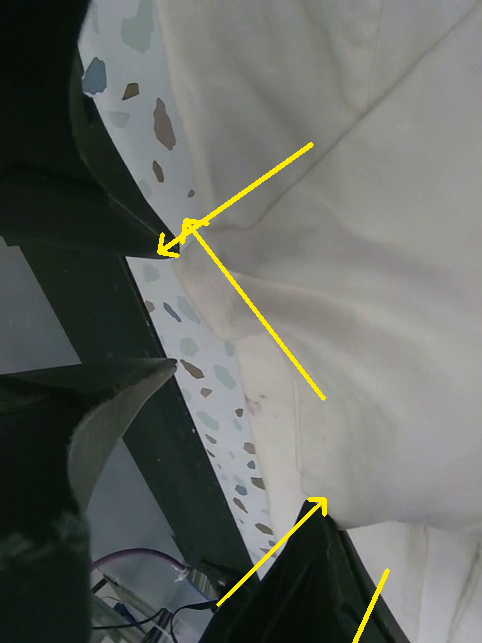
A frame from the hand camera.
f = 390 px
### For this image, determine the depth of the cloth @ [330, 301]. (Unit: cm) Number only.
17.9

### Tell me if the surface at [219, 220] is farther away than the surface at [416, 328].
Yes

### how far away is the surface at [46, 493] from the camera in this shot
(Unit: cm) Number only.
4.0

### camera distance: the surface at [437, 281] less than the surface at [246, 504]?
Yes

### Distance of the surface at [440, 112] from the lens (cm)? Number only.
12.0

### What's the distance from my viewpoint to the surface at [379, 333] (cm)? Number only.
17.3

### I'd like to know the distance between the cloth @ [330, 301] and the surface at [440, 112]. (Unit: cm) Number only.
8.3

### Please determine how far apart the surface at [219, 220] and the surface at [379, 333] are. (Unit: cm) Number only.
9.1

